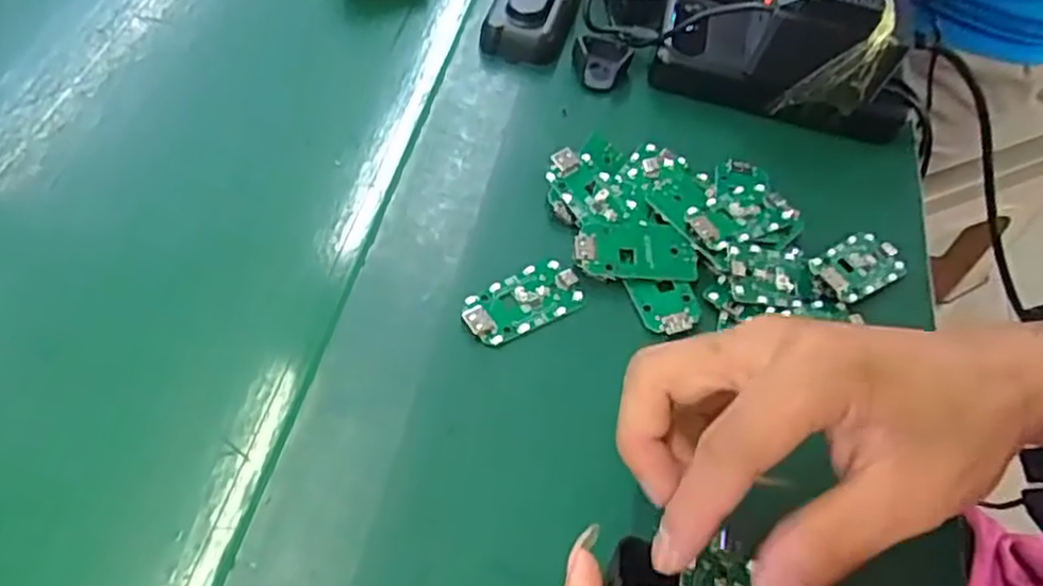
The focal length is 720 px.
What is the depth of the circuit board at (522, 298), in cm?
35.9
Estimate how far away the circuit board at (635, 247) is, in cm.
37.5
